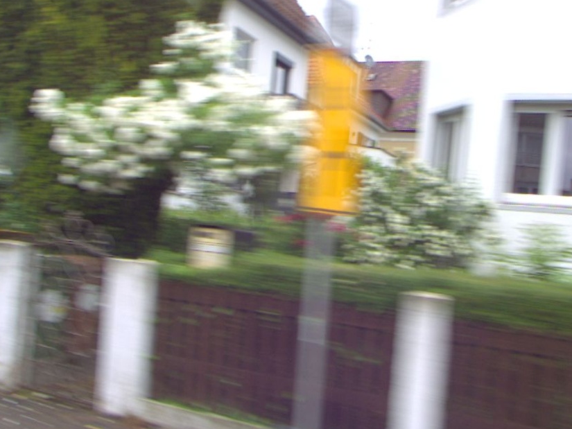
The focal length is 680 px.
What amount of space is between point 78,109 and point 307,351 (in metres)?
3.15

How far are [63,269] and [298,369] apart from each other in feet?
8.87

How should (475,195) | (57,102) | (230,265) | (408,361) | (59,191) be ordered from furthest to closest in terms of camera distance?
(475,195), (59,191), (57,102), (230,265), (408,361)

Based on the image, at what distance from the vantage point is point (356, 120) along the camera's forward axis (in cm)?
432

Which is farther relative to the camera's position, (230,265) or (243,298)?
(230,265)

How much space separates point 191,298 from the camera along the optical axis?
507cm

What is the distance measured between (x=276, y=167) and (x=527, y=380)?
10.5 feet

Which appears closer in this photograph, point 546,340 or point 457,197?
point 546,340

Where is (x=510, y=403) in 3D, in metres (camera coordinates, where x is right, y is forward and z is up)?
(1.32, 3.87, -1.06)

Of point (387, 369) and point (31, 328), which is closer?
point (387, 369)

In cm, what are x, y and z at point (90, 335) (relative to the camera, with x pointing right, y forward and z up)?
(-188, 665, -113)

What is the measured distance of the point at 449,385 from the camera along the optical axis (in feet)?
13.2

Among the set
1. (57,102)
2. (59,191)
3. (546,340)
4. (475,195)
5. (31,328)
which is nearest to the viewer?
(546,340)

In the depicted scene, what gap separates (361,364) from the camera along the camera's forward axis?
14.1ft

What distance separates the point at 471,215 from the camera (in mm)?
9798

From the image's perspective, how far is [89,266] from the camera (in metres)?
6.73

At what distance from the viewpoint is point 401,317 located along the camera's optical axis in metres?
4.25

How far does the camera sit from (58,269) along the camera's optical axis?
20.9 feet

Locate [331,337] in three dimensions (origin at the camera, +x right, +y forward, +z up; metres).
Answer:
(0.31, 4.56, -0.80)

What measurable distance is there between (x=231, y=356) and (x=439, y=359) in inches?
60.8

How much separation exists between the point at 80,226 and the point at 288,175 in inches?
90.3

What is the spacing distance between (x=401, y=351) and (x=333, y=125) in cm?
139

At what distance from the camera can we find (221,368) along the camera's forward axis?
16.0 ft
